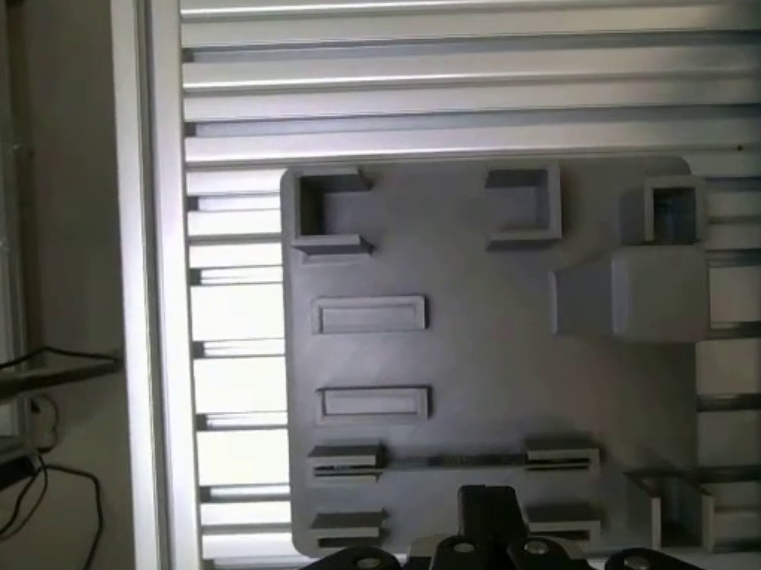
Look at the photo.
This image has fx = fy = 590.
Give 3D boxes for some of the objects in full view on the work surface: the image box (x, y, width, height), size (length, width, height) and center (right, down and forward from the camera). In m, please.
1. gray plastic fixture board: [281, 158, 431, 397], [0.214, 0.201, 0.148], [0.051, 0.033, 0.238] m

